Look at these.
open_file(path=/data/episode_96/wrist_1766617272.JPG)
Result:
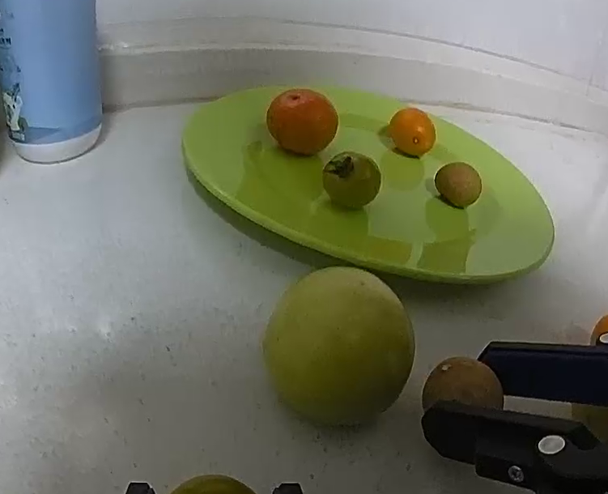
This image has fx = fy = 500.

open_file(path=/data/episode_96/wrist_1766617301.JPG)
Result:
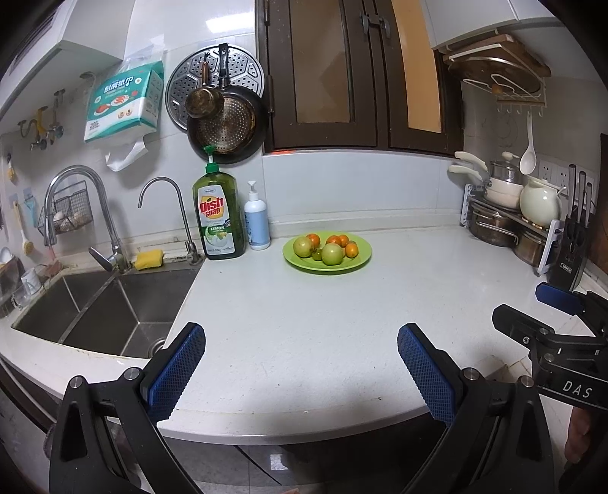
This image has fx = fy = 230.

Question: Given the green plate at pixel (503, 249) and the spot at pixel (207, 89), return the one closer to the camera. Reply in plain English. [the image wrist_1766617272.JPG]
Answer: the green plate at pixel (503, 249)

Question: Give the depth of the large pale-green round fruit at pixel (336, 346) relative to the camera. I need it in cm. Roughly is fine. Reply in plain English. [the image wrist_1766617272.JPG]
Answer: Roughly 14 cm from the viewpoint.

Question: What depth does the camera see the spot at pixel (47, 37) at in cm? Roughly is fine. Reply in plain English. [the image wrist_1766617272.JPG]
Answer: Roughly 22 cm.

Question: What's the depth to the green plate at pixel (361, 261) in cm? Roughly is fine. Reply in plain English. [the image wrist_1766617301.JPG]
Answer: The green plate at pixel (361, 261) sits about 51 cm away.

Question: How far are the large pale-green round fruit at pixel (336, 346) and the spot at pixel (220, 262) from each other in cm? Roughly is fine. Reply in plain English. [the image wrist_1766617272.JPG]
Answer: Around 9 cm.

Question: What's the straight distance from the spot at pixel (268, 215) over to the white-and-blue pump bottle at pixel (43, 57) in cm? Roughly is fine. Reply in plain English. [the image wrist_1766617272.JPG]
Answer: Somewhere around 15 cm.

